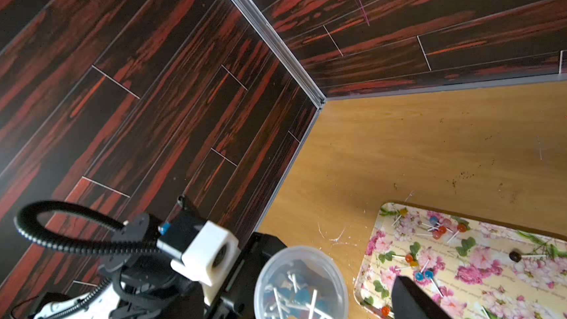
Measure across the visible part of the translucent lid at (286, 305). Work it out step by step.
Physical size ≈ 5.4 cm
Edges: (254, 310), (347, 296)
Size in pixels = sqrt((347 - 254)^2 + (310 - 296)^2) = 94 px
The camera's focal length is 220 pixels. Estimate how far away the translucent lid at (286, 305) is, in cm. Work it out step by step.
Depth = focal length * physical size / size in pixels = 220 * 5.4 / 94 = 12.6 cm
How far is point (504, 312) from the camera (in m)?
0.323
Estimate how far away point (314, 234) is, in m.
0.619
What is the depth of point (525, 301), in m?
0.315
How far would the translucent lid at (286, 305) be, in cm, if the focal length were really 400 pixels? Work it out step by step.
Depth = focal length * physical size / size in pixels = 400 * 5.4 / 94 = 23.0 cm
